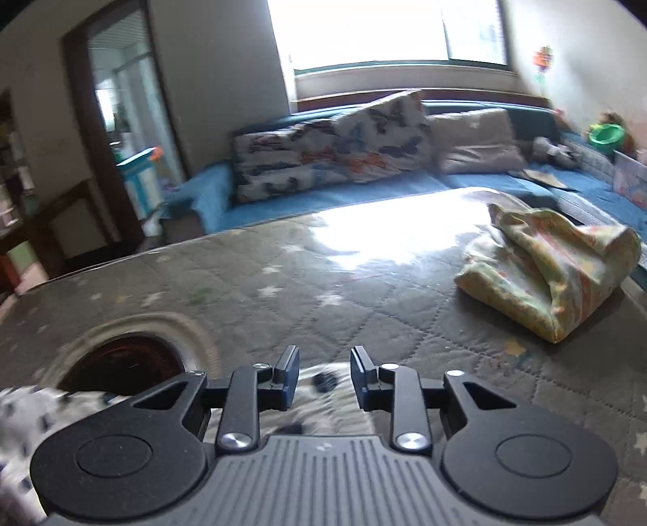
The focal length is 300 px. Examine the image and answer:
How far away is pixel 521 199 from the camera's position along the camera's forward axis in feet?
3.672

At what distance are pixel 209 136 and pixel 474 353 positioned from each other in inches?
76.34

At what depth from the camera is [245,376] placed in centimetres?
8.9

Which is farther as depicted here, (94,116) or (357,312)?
(94,116)

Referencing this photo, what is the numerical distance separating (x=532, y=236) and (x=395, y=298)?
0.174 m

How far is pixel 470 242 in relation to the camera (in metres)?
0.340

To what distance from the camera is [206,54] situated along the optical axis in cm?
133.3

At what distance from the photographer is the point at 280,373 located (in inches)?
3.97

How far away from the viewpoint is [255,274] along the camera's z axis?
0.361 metres

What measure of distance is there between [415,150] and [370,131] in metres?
0.266

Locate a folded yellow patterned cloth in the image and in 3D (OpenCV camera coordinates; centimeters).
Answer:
(554, 275), at (21.2, -0.7, 21.7)

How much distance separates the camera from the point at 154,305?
1.144 ft

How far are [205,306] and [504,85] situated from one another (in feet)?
9.384

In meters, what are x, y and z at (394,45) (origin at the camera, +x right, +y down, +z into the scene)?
(0.577, -1.942, 1.847)

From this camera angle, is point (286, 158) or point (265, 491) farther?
point (286, 158)

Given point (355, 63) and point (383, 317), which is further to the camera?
point (355, 63)

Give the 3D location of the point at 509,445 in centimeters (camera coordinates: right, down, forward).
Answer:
(3.9, 3.4, 4.8)

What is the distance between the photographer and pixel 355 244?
37.5 cm
